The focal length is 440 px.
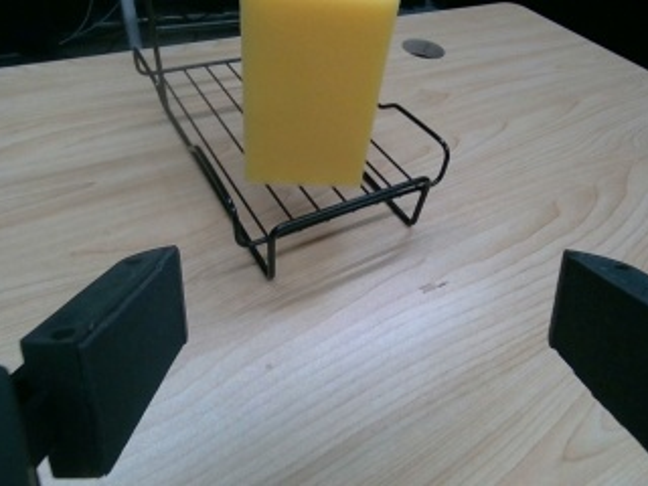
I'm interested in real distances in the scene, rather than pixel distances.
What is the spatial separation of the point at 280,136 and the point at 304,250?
76mm

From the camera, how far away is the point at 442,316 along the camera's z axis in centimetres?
25.6

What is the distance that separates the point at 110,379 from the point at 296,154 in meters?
0.190

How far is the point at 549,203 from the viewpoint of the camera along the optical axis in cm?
33.9

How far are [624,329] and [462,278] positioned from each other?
20.6 cm

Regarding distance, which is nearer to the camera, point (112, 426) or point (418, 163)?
point (112, 426)

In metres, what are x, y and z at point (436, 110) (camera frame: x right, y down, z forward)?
(0.105, -0.124, 0.411)

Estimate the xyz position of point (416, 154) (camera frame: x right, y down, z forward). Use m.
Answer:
(0.075, -0.072, 0.359)

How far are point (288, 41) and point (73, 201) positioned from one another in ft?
0.586

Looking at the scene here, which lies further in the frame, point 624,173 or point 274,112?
point 624,173

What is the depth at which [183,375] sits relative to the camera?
0.704ft

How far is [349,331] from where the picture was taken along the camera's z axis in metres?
0.243

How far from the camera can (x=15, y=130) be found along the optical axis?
319mm

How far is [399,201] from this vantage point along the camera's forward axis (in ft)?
1.042

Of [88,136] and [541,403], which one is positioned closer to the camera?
[541,403]

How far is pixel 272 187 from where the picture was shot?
1.029 feet

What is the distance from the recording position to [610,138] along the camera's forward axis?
416 millimetres
